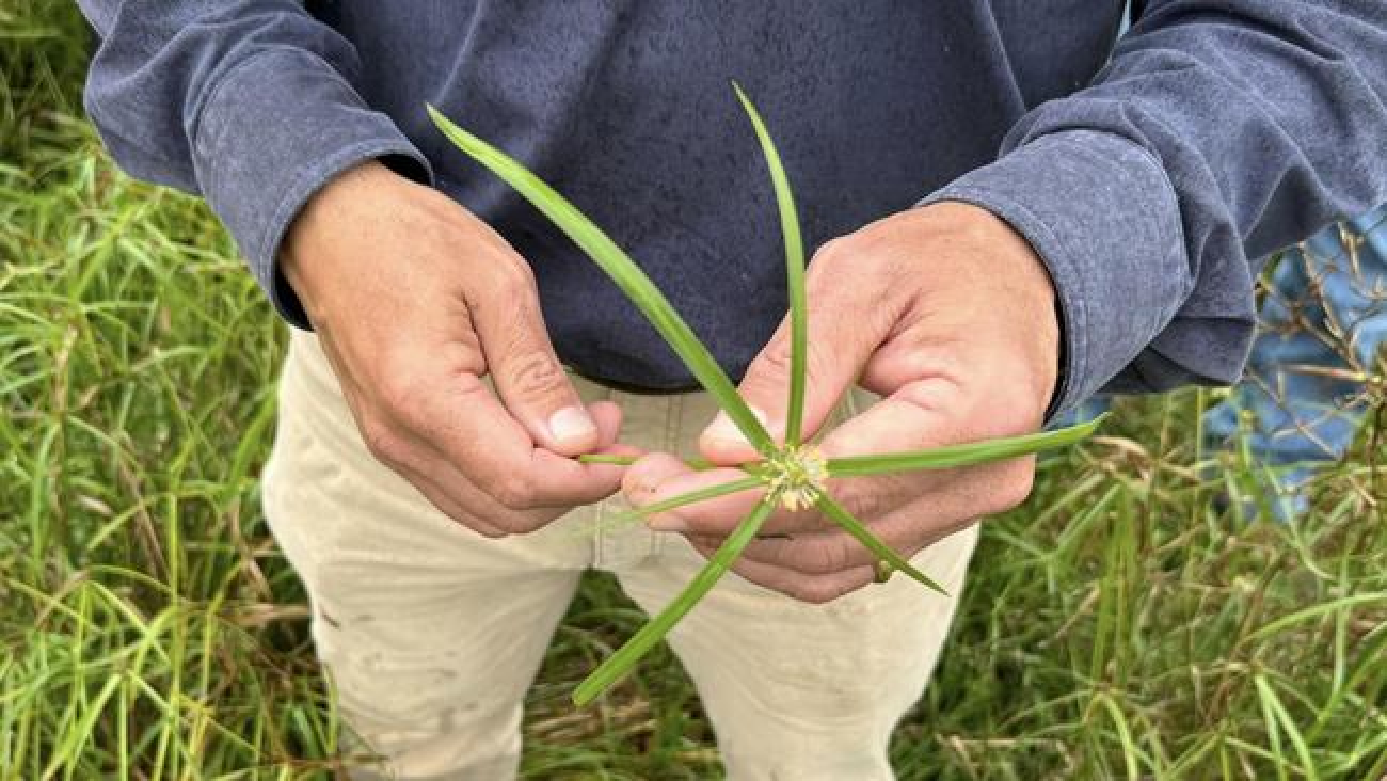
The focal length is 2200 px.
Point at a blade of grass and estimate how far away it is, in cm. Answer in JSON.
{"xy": [792, 265], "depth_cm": 79.3}
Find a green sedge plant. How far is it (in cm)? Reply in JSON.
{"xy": [782, 461], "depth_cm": 81.9}
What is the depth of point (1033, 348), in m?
0.858
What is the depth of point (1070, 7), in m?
0.994
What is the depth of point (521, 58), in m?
0.980
